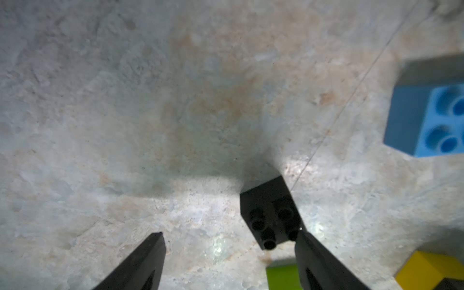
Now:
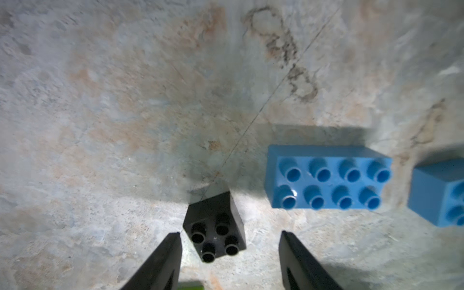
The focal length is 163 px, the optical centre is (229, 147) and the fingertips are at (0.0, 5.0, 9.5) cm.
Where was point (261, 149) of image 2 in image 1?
[383, 93]
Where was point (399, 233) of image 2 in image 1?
out of view
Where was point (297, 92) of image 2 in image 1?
[439, 10]
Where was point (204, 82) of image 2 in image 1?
[319, 21]
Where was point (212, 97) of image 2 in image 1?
[328, 38]
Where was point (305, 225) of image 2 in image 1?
[430, 182]
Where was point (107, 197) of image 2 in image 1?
[206, 175]
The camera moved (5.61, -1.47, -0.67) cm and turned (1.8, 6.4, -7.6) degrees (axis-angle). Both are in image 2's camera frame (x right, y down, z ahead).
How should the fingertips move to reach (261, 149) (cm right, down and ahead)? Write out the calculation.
Match in image 1: (383, 93)
Lens distortion: small
Corrected for the turn = (383, 93) rotated by (-1.8, -6.4, 7.6) degrees = (355, 121)
Shift in x = 355 - 261 = 94 px
Pixels from centre = 355 - 229 = 126 px
Depth = (focal length · move right - pixels from centre · move ahead) / shift = (163 · 5.61 - 126 · (-0.67)) / 94 = (914.43 - (-84.42)) / 94 = 998.85 / 94 = 10.6 cm
Right of the camera = (x - centre x) · depth / focal length = (261 - 229) · 10.6 / 163 = 2.1 cm
Down from the camera = (y - centre y) · depth / focal length = (149 - 147) · 10.6 / 163 = 0.1 cm
Offset = (right, down, depth) - fingertips = (2.1, 0.1, 10.6) - (0.0, 5.0, 9.5) = (2.1, -4.9, 1.1) cm
Is that point where the fingertips would close? no
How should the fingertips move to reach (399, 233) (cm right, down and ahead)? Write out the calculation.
Match in image 1: out of view, so can't triangulate
Depth by eye ≈ 12.9 cm
Right of the camera ≈ 13.6 cm
Down from the camera ≈ 6.4 cm
Offset = (right, down, depth) - fingertips = (13.6, 6.4, 12.9) - (0.0, 5.0, 9.5) = (13.6, 1.4, 3.4) cm
Is that point where the fingertips would close? no
